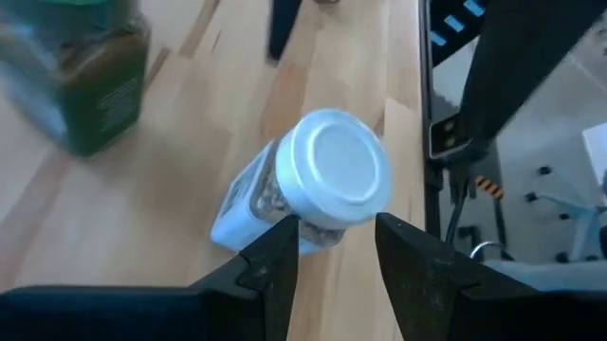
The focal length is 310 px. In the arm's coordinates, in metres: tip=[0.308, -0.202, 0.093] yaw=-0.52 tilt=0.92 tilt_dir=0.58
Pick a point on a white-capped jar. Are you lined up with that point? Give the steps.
White-capped jar: pixel (317, 176)
Where the gripper would land, going straight down: (333, 226)
Offset right in the image ≈ -0.014 m
Offset up in the image ≈ 0.012 m
Image right, in the arm's axes = (cos(yaw), sin(yaw)) = (cos(-0.52), sin(-0.52)) = (0.868, -0.497)
Image up, in the arm's axes = (-sin(yaw), cos(yaw)) = (0.497, 0.868)
Move = offset right × image right + offset up × image up = -0.014 × (0.868, -0.497) + 0.012 × (0.497, 0.868) = (-0.006, 0.017) m
Target = tip + move = (0.308, -0.202) + (-0.006, 0.017) = (0.302, -0.185) m
Distance to move = √((-0.006)² + 0.017²) = 0.018 m
Lined up (within 0.02 m)? 0.018 < 0.02, so yes
